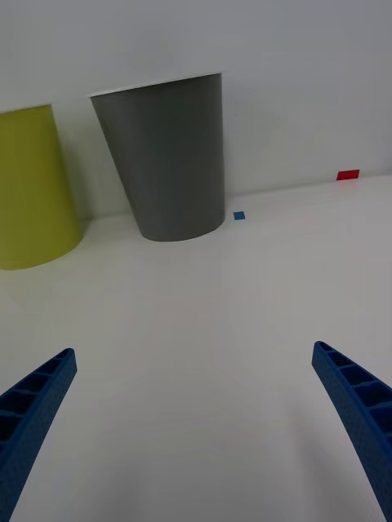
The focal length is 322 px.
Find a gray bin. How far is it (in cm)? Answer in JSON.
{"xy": [171, 163], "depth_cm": 45.8}
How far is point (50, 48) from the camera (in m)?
0.52
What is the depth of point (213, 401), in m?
0.26
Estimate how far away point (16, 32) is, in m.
0.51
